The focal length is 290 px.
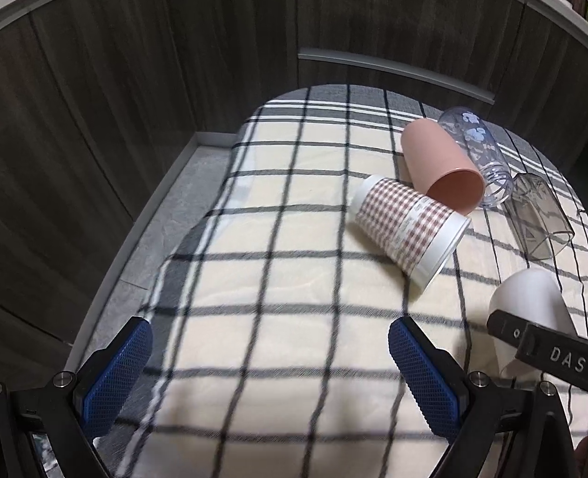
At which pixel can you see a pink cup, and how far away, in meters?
(443,167), 0.235 meters

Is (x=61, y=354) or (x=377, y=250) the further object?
(x=61, y=354)

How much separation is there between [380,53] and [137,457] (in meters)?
0.903

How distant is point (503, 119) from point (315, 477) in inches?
38.66

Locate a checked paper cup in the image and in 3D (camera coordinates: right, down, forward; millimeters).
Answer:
(408, 227), at (88, -9, 208)

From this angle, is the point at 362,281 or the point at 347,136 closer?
the point at 362,281

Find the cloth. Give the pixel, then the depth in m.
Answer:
(273, 294), 0.232 m

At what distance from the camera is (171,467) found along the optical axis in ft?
0.480

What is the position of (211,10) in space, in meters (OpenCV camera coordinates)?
(-0.217, -0.646, 0.593)

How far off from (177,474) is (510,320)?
25.9 cm

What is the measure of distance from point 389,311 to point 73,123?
0.660m

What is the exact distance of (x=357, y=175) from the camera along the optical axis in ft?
1.028

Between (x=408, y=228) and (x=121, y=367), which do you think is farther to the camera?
(x=408, y=228)

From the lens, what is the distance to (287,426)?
174mm

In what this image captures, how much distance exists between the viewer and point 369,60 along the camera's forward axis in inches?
25.90

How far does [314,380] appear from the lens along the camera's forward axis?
19.4cm

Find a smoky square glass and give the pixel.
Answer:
[542,220]

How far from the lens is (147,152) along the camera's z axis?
73.8cm

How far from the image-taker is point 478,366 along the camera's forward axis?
195 millimetres

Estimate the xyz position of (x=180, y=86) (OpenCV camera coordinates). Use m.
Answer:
(-0.369, -0.511, 0.802)

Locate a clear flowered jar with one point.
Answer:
(476, 152)

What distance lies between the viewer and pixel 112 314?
692 millimetres
